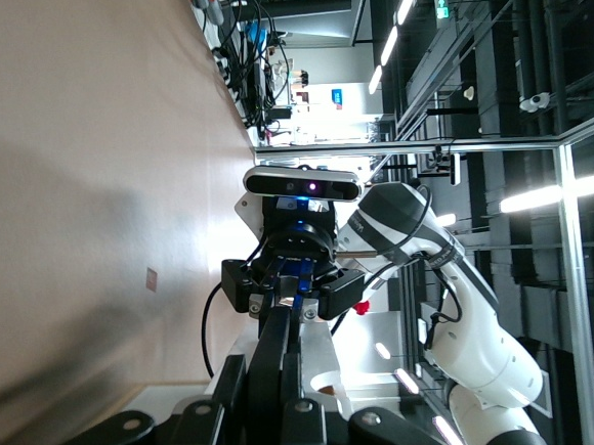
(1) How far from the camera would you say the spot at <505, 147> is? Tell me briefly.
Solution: Roughly 1505 mm.
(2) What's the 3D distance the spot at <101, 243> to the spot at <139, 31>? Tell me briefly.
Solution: Looks like 258 mm.
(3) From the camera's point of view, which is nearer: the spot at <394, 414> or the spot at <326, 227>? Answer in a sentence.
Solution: That's the spot at <394, 414>.
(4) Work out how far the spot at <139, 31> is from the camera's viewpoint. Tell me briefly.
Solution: Approximately 447 mm.
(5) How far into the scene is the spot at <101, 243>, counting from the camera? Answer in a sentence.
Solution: The depth is 343 mm.
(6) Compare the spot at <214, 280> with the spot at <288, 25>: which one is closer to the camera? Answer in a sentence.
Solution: The nearer one is the spot at <214, 280>.
